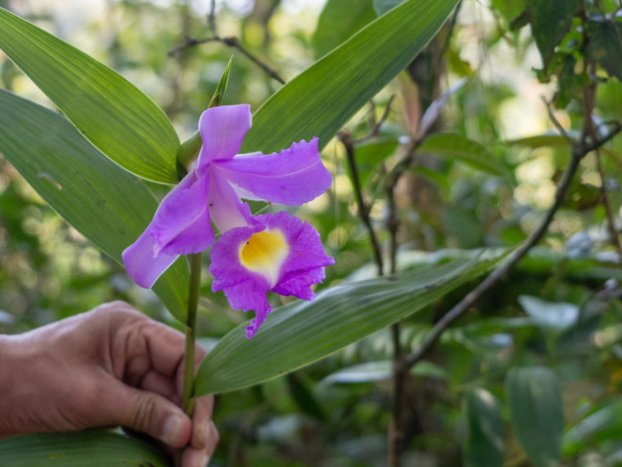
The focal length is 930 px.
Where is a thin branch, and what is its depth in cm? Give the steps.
Location: (504, 266)
Edge pixels: (410, 365), (583, 151)
Size in pixels = sqrt((583 - 410)^2 + (365 - 151)^2) = 275 px
Actual size ≈ 23.4 cm
Depth = focal length * actual size / size in pixels = 930 * 23.4 / 275 = 79.1 cm
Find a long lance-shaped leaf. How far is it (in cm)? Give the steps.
Location: (330, 323)
Edge pixels: (198, 380), (502, 253)
Size in pixels = sqrt((502 - 198)^2 + (380 - 253)^2) = 329 px
Actual size ≈ 23.2 cm
Depth = focal length * actual size / size in pixels = 930 * 23.2 / 329 = 65.6 cm
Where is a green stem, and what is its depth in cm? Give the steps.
Location: (190, 334)
Edge pixels: (189, 414), (196, 253)
Size in pixels = sqrt((196 - 189)^2 + (414 - 253)^2) = 161 px
Actual size ≈ 11.6 cm
Depth = focal length * actual size / size in pixels = 930 * 11.6 / 161 = 67.0 cm
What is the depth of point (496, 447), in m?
0.873
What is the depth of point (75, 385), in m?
0.701
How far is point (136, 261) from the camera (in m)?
0.581
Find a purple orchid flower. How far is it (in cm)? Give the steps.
Location: (221, 204)
Edge pixels: (148, 287), (313, 138)
Size in pixels = sqrt((313 - 148)^2 + (287 - 138)^2) = 222 px
Actual size ≈ 13.9 cm
Depth = focal length * actual size / size in pixels = 930 * 13.9 / 222 = 58.2 cm
